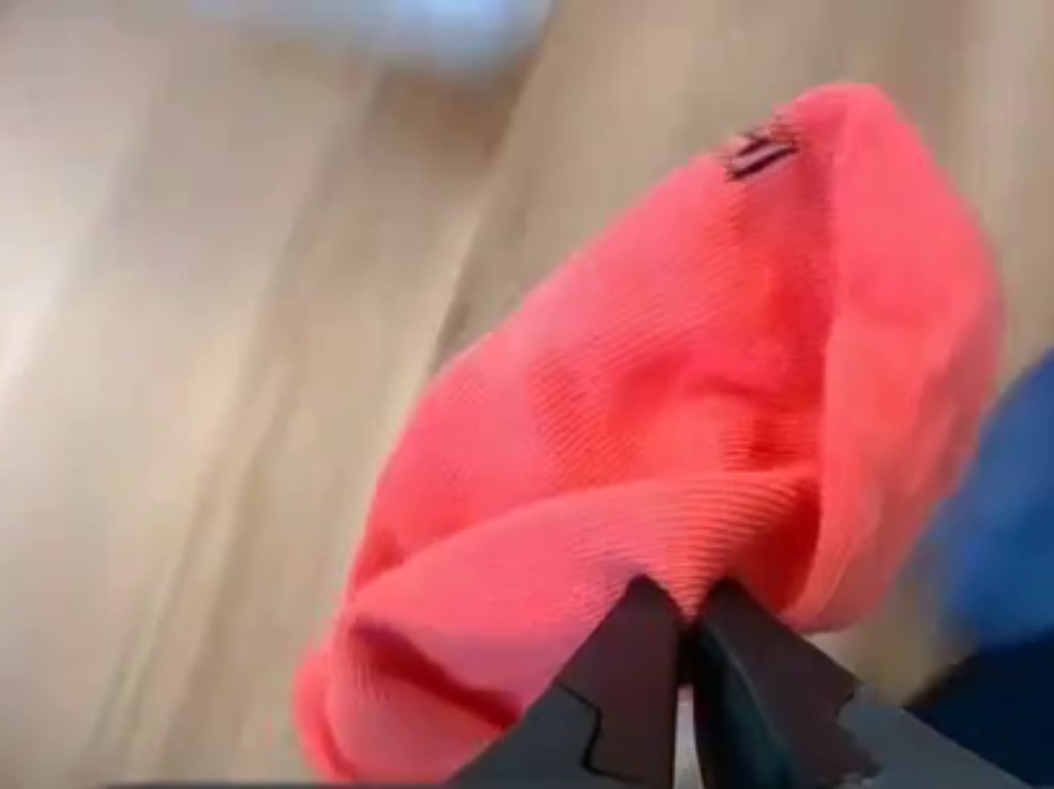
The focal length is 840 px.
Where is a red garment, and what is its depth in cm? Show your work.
Pixel: (699, 426)
Edge pixels: (321, 767), (973, 223)
Apparent span = √((973 - 321)² + (767 - 223)²) = 849 px
Actual span ≈ 12.6 cm
Distance from the camera = focal length × actual span / apparent span = 840 × 12.6 / 849 = 12.5 cm
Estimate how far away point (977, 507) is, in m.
0.21
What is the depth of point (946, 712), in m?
0.20
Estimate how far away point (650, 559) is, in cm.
10.1
